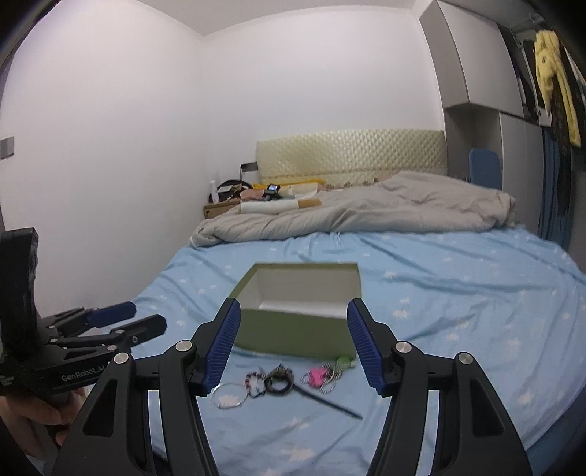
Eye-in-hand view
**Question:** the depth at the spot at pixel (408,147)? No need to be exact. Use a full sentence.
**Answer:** Measured from the camera, the spot at pixel (408,147) is 1.6 m away.

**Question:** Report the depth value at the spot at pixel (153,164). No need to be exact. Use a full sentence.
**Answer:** The spot at pixel (153,164) is at a depth of 1.2 m.

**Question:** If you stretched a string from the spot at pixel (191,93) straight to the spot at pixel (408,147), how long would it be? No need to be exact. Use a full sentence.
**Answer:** The direct distance between the spot at pixel (191,93) and the spot at pixel (408,147) works out to 2.0 m.

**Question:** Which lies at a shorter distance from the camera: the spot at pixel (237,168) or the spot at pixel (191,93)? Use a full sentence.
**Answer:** Between the spot at pixel (237,168) and the spot at pixel (191,93), the one more in the foreground is the spot at pixel (191,93).

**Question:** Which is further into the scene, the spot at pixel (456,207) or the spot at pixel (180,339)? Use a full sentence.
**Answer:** Ranking the spot at pixel (456,207) and the spot at pixel (180,339) by depth, the farther comes out as the spot at pixel (456,207).

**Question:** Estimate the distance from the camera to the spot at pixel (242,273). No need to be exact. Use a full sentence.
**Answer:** The spot at pixel (242,273) appears at a camera distance of 0.7 m.

